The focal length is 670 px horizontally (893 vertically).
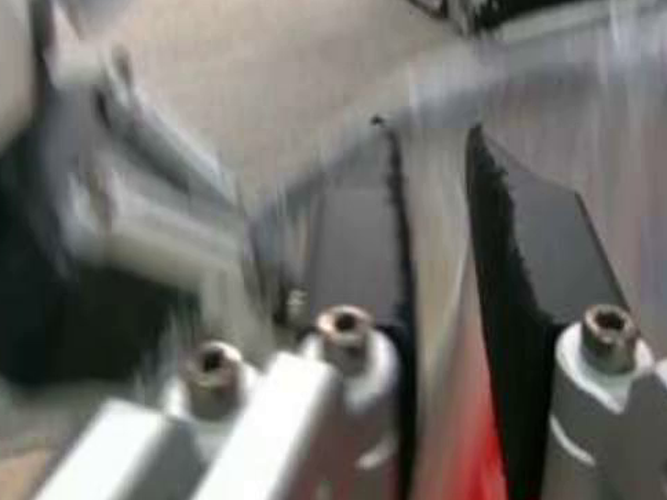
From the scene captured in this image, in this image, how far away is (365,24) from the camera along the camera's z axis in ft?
5.77

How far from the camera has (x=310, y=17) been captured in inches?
74.55

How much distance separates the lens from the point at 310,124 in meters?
1.37

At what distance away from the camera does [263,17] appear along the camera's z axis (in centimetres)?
198.2

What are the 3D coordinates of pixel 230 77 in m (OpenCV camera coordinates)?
(-0.255, -0.324, 1.669)

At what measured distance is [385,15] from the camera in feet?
5.84

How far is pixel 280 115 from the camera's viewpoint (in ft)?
4.72

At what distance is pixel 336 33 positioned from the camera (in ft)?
5.74

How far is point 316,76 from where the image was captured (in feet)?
5.13

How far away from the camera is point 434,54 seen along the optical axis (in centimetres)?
149.5

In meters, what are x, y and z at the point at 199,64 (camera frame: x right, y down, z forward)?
(-0.361, -0.378, 1.804)
